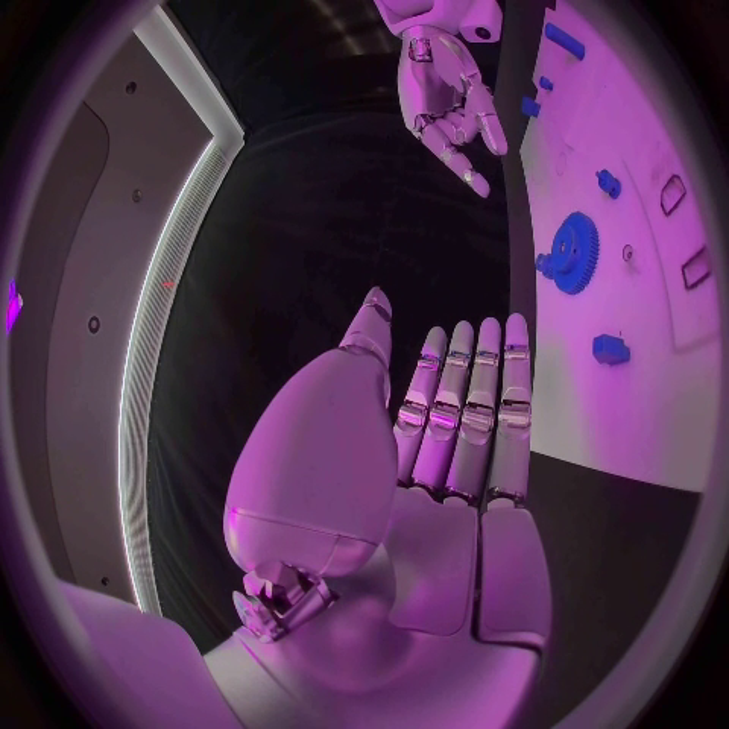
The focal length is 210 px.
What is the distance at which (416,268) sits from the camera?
595 mm

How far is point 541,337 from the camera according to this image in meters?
0.179

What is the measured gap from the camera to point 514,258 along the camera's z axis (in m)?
0.250

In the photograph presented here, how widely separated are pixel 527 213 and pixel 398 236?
1.535 ft

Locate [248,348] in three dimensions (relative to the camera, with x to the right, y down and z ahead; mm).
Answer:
(-432, -50, 679)

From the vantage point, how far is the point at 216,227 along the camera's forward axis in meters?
0.867

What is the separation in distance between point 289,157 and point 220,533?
1413mm

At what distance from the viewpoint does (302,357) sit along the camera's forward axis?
0.627 meters

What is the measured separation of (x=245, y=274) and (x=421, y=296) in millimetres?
694

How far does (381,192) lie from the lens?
0.663m

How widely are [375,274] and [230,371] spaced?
0.599 m

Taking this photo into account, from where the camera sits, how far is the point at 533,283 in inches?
7.79

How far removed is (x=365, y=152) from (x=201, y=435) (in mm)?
1173

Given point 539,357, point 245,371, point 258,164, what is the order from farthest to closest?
point 258,164 > point 245,371 > point 539,357

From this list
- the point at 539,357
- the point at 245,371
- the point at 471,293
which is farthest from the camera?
the point at 245,371

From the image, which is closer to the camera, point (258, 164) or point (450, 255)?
point (450, 255)

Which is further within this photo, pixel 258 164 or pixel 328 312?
pixel 258 164

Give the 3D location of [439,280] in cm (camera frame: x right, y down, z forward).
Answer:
(21.1, -20.3, 57.6)

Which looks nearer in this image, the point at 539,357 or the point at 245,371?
the point at 539,357

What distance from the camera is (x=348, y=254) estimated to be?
648 mm

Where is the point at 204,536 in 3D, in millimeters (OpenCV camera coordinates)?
(-703, 587, 608)

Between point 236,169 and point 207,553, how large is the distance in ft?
5.565

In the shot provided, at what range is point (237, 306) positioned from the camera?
723 mm
